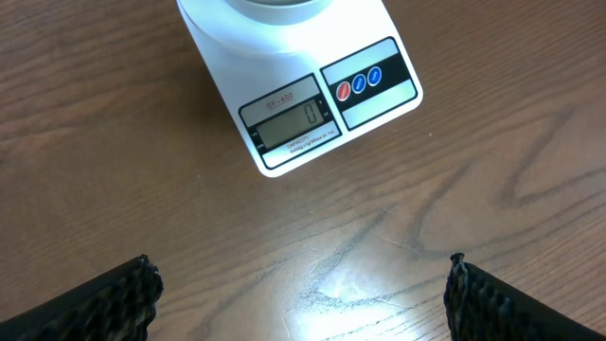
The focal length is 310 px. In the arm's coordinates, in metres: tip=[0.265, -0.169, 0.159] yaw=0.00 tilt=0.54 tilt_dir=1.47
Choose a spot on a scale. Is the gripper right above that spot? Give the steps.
Scale: at (306, 57)
Spot straight below the gripper: (291, 226)
Offset right in the image: about 0.009 m
Offset up in the image: about 0.135 m
Image right, in the arm's axes = (cos(yaw), sin(yaw)) = (cos(0.00), sin(0.00)) = (1.000, 0.000)
Image up, in the arm's axes = (-sin(yaw), cos(yaw)) = (0.000, 1.000)
Move = offset right * image right + offset up * image up = 0.009 * (1.000, 0.000) + 0.135 * (0.000, 1.000) = (0.009, 0.135) m
Goal = tip + move = (0.265, -0.169) + (0.009, 0.135) = (0.274, -0.034) m
Length of the move = sqrt(0.009^2 + 0.135^2) = 0.135 m
Lined up (within 0.02 m)? 0.135 >= 0.02, so no
